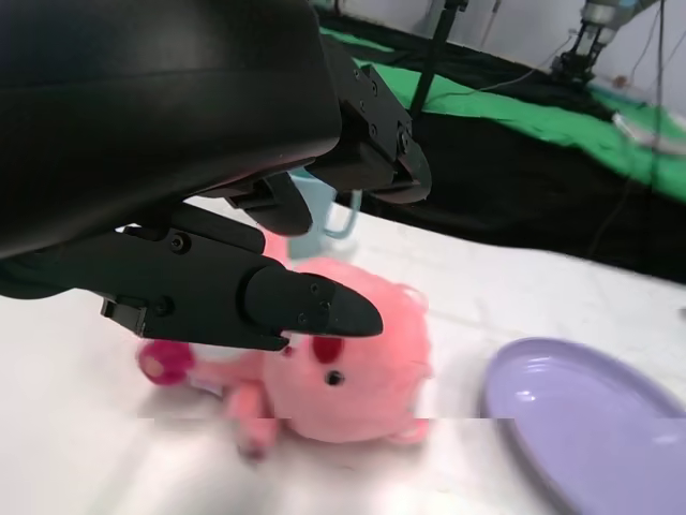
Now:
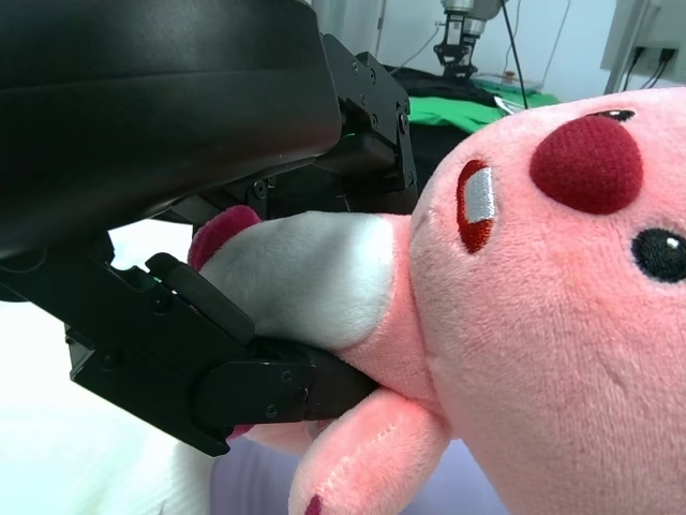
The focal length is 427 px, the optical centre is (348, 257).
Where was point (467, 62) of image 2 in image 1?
[588, 70]
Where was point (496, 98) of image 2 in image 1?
[616, 114]
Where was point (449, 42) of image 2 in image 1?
[579, 52]
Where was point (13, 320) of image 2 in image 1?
hidden
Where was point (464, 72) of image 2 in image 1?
[581, 78]
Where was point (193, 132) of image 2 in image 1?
on the gripper
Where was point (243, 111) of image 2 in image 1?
on the gripper
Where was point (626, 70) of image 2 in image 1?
out of view
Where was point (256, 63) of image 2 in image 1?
on the gripper
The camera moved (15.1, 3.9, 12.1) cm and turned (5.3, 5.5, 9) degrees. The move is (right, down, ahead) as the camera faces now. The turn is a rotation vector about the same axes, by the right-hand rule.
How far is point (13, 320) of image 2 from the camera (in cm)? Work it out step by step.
Match in image 1: hidden, so can't triangulate
Depth by eye ~ 29.2 cm
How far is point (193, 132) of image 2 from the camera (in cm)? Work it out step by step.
Match in image 1: it moves with the camera, so can't triangulate
Depth by eye ~ 6.4 cm
